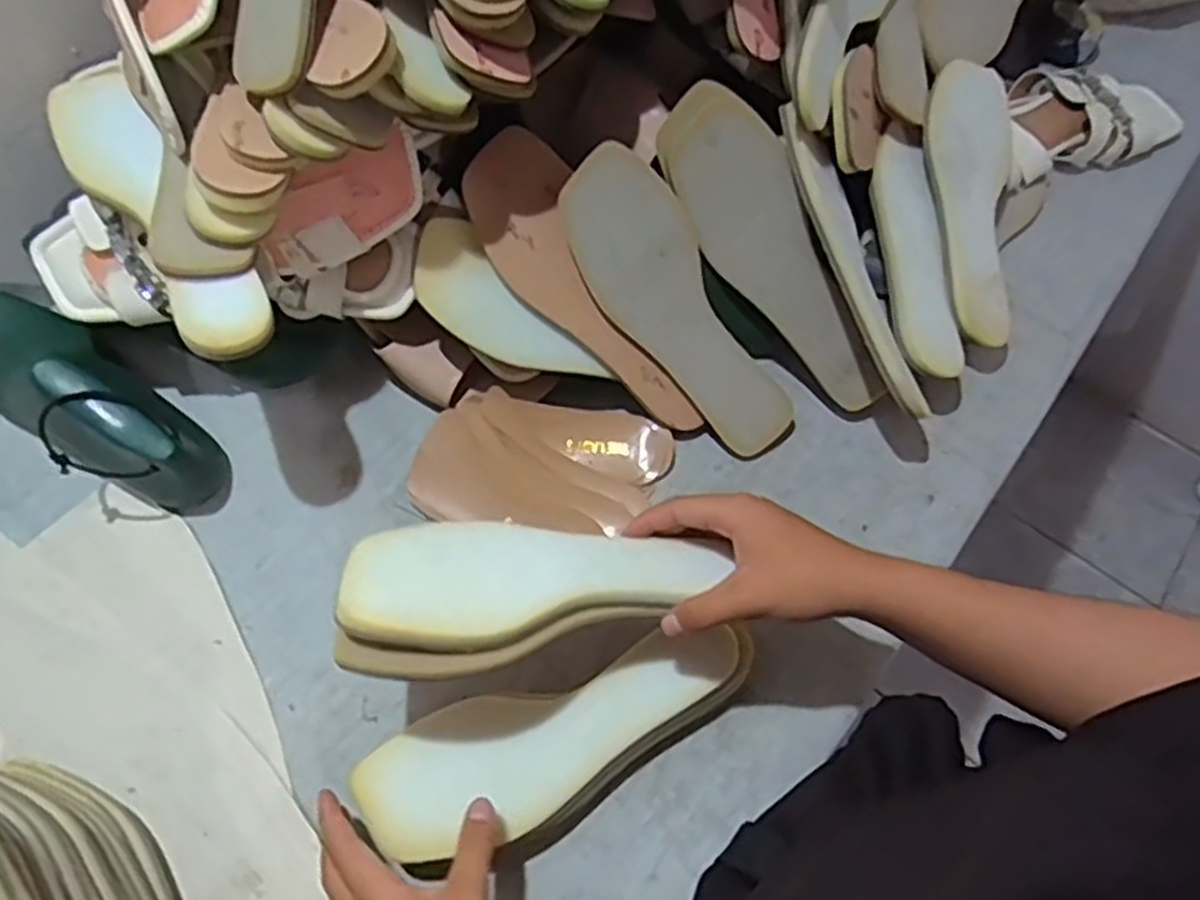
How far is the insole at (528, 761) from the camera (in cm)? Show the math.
Opposite edges: (353, 798), (753, 654)
Physical span ≈ 25.6 cm
Span in pixels = √((753 − 353)² + (798 − 654)²) = 425 px
Focal length ≈ 820 px
Distance from the camera = focal length × physical span ÷ span in pixels = 820 × 25.6 ÷ 425 = 49.4 cm
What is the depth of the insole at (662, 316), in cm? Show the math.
Opposite edges: (586, 156), (754, 457)
Physical span ≈ 24.2 cm
Span in pixels = √((754 − 586)² + (457 − 156)²) = 345 px
Distance from the camera = focal length × physical span ÷ span in pixels = 820 × 24.2 ÷ 345 = 57.5 cm
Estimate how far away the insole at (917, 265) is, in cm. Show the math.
Opposite edges: (892, 123), (943, 379)
Physical span ≈ 20.5 cm
Span in pixels = √((943 − 892)² + (379 − 123)²) = 261 px
Distance from the camera = focal length × physical span ÷ span in pixels = 820 × 20.5 ÷ 261 = 64.4 cm
